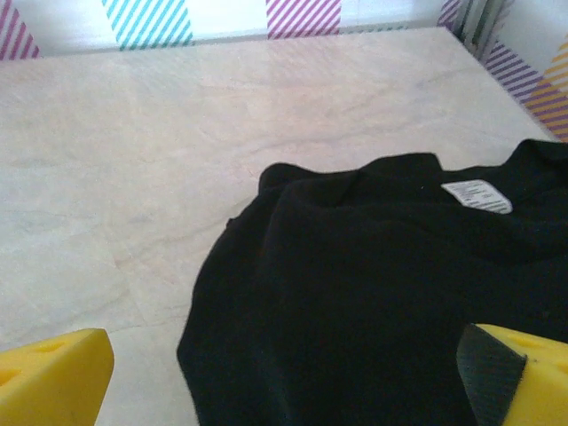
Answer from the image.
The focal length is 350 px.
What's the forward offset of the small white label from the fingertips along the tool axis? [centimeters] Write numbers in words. Eleven centimetres.
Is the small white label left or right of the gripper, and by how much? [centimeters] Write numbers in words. Eleven centimetres right.
